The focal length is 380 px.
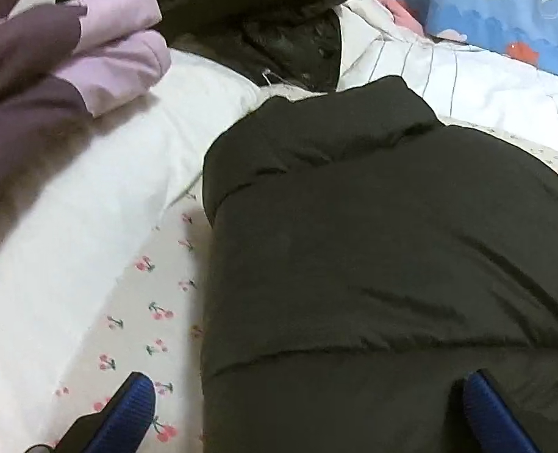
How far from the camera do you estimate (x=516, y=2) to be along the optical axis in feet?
2.295

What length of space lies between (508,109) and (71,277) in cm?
74.7

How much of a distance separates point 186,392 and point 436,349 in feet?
0.523

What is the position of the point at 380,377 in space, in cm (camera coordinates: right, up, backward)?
(3.3, -4.9, -11.2)

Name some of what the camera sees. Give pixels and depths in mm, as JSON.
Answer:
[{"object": "black puffer jacket", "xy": [404, 253], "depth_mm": 143}]

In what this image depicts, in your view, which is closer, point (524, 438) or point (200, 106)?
point (524, 438)

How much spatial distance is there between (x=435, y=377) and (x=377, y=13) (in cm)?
87.5

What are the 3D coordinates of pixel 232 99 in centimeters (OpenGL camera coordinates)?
(-6.4, 17.0, -47.7)

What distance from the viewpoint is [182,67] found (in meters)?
0.455

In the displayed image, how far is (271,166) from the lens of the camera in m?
0.213

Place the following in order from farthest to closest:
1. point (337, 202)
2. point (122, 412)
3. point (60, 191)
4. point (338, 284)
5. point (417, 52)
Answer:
point (417, 52) → point (60, 191) → point (337, 202) → point (338, 284) → point (122, 412)

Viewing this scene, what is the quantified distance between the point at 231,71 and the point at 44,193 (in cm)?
40.8

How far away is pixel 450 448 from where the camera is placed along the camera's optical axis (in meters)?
0.091

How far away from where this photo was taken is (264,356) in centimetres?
12.9

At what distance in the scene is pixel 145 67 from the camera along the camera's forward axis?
0.308 meters

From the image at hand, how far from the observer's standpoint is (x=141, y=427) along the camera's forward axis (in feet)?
0.313

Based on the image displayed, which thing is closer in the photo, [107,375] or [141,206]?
[107,375]

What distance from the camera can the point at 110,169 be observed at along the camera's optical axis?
0.966ft
